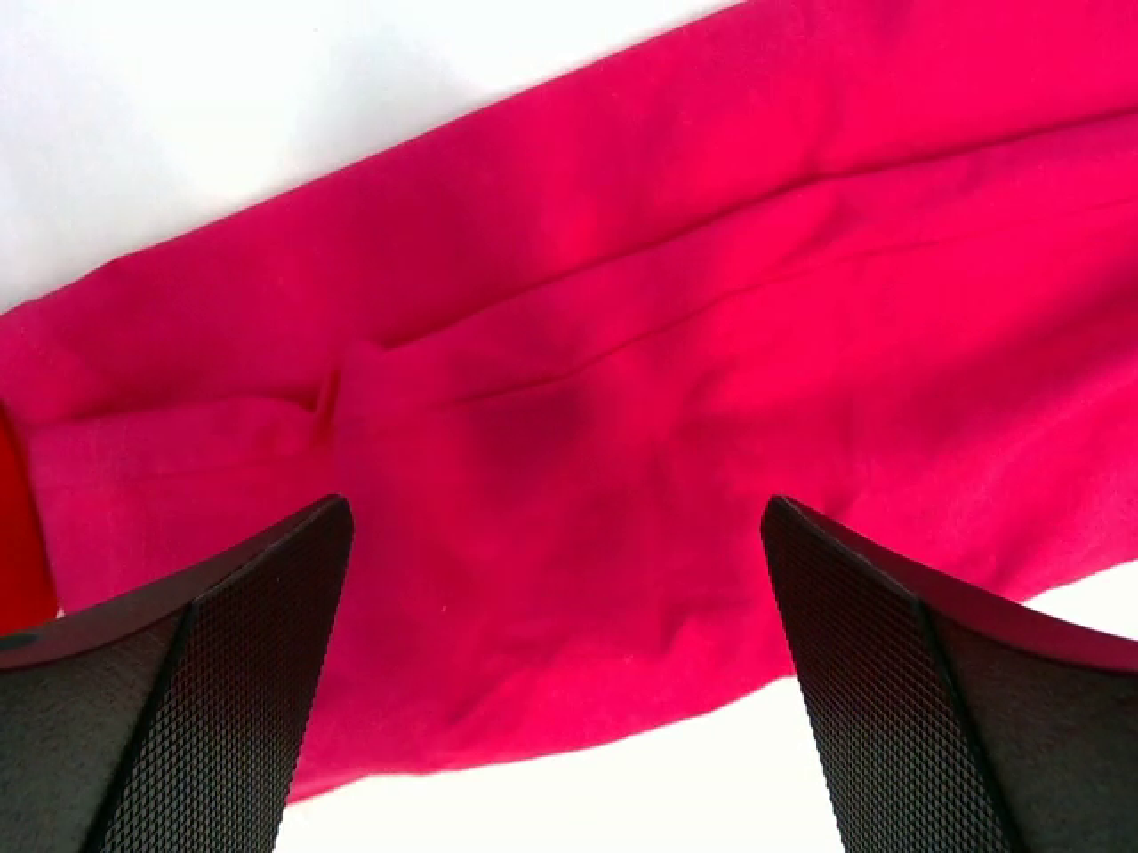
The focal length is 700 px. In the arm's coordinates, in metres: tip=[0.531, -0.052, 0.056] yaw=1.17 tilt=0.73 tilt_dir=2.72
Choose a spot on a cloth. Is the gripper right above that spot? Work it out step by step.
Cloth: pixel (623, 356)
Spot straight below the gripper: (554, 487)
Offset right in the image ≈ 0.016 m
Offset up in the image ≈ 0.033 m
Image right, in the arm's axes = (cos(yaw), sin(yaw)) = (cos(1.17), sin(1.17)) = (0.390, 0.921)
Image up, in the arm's axes = (-sin(yaw), cos(yaw)) = (-0.921, 0.390)
Move = offset right × image right + offset up × image up = 0.016 × (0.390, 0.921) + 0.033 × (-0.921, 0.390) = (-0.024, 0.028) m
Goal = tip + move = (0.531, -0.052) + (-0.024, 0.028) = (0.507, -0.024) m
Distance to move = √((-0.024)² + 0.028²) = 0.037 m
Lined up (within 0.02 m)? 0.037 ≥ 0.02, so no
